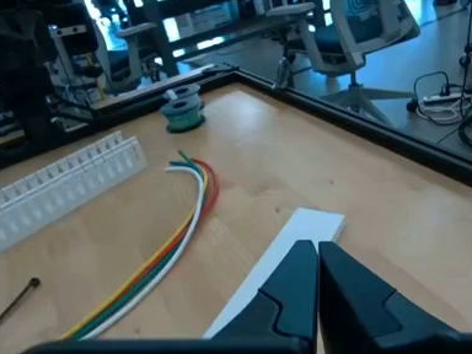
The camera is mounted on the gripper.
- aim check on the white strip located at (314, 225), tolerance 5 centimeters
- No
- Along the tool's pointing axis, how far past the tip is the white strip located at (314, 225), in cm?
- About 24.6 centimeters along the axis.
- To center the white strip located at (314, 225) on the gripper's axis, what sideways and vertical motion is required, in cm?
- Go 2.7 centimeters right and 10.8 centimeters down.
